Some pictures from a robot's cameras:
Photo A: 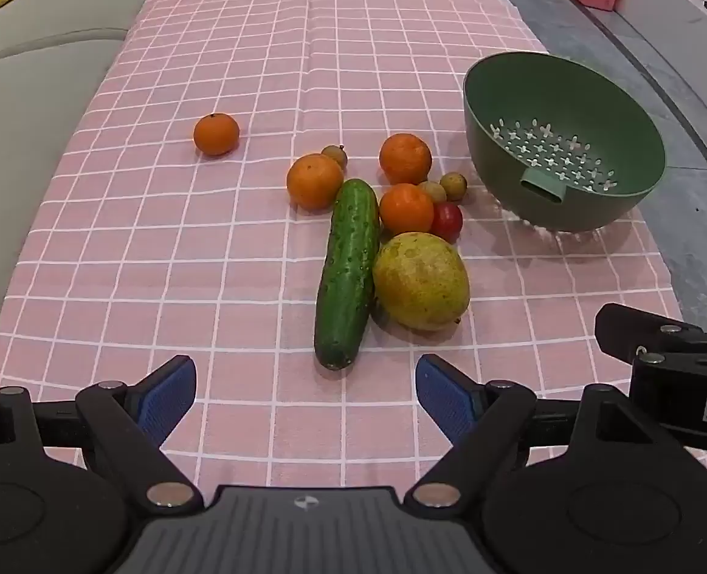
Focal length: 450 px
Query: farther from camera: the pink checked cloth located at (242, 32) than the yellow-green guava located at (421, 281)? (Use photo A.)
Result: yes
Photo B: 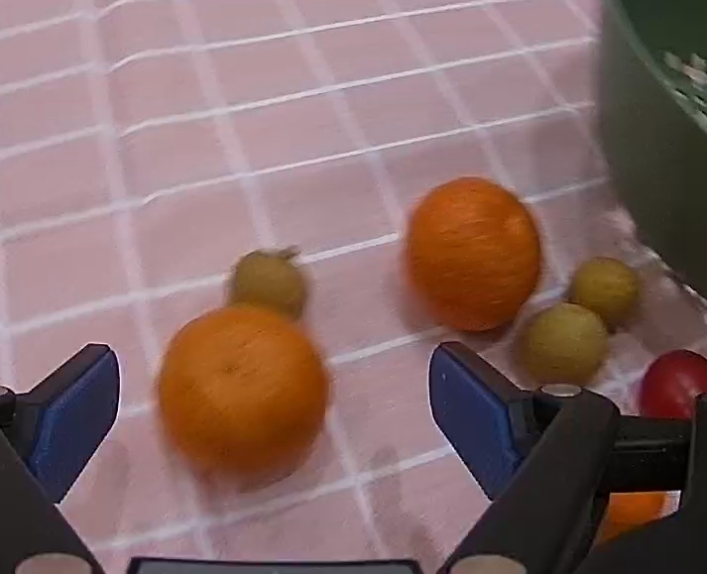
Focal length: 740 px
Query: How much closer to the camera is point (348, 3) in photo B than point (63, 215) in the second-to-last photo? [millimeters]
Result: 52 millimetres
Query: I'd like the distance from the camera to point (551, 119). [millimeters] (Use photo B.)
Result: 299 millimetres
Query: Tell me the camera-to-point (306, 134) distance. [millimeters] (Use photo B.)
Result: 281 millimetres
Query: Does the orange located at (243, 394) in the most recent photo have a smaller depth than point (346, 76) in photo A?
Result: yes
